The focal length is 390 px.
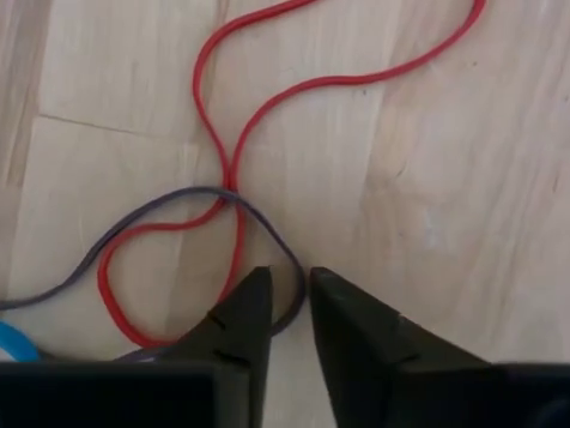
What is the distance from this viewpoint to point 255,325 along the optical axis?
0.071 metres

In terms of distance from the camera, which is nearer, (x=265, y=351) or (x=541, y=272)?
(x=265, y=351)

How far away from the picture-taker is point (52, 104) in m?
0.089

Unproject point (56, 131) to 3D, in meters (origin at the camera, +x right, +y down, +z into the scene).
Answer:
(-0.055, -0.020, 0.090)

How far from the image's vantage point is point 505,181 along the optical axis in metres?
0.101

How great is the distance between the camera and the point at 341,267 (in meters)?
0.099

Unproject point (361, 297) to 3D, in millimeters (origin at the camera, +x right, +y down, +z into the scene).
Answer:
(16, 18, 85)

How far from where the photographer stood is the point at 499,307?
0.104 metres

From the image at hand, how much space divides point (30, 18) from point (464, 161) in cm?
11.0

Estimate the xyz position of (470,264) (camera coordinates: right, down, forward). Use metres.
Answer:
(0.047, 0.013, 0.102)

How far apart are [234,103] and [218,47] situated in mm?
14

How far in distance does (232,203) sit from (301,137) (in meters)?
0.023

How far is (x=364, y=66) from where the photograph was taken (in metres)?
0.096

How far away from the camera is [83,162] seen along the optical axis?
9.1cm

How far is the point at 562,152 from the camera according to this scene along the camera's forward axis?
10.2 centimetres

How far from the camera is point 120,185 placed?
92mm

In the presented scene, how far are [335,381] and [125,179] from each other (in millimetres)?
67

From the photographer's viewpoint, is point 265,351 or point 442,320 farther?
point 442,320

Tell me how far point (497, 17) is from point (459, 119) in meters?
0.026
